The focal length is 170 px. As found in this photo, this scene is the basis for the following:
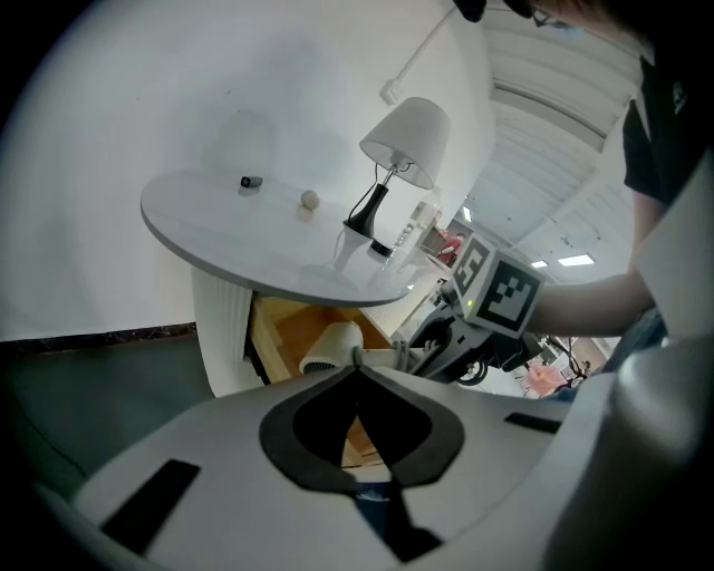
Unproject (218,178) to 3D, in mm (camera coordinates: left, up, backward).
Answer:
(288, 226, -260)

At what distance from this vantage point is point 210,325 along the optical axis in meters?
0.271

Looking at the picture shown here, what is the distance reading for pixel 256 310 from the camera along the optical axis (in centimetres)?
24.1

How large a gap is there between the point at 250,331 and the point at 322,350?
16.6cm

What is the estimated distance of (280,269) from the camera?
0.432 feet

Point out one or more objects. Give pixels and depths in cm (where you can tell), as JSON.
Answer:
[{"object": "dryer", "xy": [331, 347], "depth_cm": 20.6}, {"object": "drawer", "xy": [280, 336]}]

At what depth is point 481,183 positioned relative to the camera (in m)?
2.814

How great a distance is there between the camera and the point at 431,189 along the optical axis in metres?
0.387

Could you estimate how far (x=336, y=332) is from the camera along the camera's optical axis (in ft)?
0.791

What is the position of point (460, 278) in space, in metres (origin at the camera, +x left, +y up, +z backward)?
(-0.115, 0.008, -0.166)

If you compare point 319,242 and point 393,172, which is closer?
point 319,242

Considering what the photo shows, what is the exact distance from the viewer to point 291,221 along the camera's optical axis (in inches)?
9.80

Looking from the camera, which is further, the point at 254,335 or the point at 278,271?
the point at 254,335

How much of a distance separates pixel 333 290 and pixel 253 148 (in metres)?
0.590

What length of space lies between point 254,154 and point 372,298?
1.979 feet

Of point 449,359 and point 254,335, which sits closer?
point 449,359

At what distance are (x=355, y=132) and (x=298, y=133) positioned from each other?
0.259 meters

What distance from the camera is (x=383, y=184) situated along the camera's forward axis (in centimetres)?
39.8
